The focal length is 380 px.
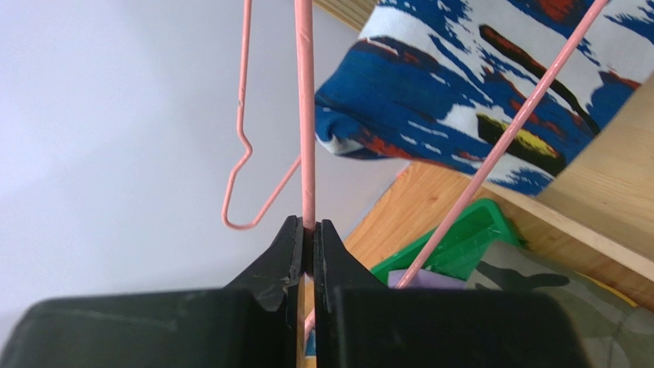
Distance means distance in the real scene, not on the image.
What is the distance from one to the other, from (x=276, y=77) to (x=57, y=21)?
257mm

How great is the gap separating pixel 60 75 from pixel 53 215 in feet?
0.741

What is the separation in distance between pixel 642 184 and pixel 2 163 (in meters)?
0.770

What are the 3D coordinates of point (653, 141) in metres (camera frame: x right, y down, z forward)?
(0.363, -0.047, 0.427)

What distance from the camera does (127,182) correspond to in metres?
0.542

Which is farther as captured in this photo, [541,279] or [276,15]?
[276,15]

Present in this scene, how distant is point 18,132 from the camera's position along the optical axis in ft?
1.462

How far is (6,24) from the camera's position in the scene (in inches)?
14.73

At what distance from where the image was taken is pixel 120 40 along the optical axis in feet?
1.386

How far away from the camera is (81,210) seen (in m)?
0.545

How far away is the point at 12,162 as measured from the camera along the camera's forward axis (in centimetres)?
46.5

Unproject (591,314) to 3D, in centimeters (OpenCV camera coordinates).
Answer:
(24.8, 12.3, 35.8)

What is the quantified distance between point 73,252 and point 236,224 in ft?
0.866

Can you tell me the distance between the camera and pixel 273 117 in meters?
0.560

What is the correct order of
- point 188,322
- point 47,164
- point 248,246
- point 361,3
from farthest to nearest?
point 248,246, point 47,164, point 361,3, point 188,322

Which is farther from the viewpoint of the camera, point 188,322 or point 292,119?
point 292,119

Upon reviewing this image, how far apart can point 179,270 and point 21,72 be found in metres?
0.414

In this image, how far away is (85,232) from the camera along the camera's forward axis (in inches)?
22.52

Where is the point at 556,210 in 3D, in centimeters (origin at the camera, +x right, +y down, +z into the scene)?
(28.6, 3.3, 47.6)

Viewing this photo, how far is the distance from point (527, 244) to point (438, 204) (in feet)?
0.525

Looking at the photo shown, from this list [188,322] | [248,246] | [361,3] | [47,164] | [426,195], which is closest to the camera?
[188,322]

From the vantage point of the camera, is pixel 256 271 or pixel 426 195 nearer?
pixel 256 271

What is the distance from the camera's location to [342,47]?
20.74 inches
